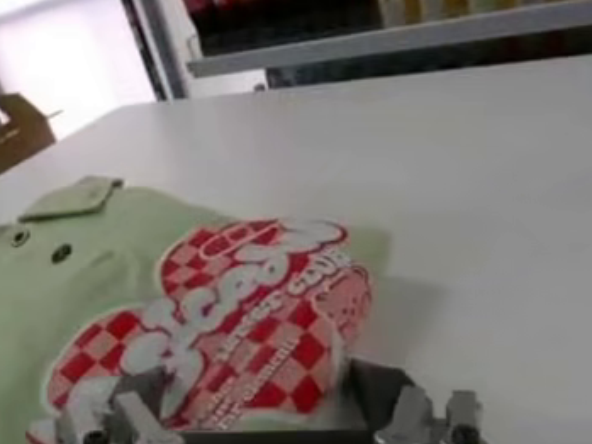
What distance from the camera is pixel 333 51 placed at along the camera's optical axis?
3.530 feet

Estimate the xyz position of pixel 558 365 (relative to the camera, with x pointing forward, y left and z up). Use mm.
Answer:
(215, -98, -54)

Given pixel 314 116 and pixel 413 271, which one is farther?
pixel 314 116

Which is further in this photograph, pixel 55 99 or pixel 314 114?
pixel 55 99

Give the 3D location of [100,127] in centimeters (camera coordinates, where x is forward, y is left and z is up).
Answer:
(70.3, 24.8, 11.9)

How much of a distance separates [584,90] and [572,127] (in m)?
0.06

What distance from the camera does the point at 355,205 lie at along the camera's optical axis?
359 millimetres

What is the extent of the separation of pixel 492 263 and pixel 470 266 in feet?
0.03

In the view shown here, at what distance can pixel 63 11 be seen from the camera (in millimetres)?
2338

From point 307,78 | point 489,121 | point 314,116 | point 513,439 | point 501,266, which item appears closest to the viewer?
point 513,439

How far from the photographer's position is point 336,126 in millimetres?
486

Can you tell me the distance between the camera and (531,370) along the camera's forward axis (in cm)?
21.6

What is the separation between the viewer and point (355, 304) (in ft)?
0.75

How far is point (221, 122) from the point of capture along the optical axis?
583 mm

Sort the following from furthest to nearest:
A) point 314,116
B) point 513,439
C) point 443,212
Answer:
point 314,116 > point 443,212 > point 513,439

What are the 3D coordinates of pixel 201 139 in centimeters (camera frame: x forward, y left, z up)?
(55.5, 9.4, 8.0)

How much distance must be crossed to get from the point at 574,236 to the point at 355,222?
116mm

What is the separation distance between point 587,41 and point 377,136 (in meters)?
0.77

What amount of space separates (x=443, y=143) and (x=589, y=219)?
13.3cm

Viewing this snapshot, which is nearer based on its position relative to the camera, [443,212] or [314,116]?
[443,212]

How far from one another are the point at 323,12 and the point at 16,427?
99.7 centimetres

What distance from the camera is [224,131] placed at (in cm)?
55.5

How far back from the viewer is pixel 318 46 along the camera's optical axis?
1079 mm
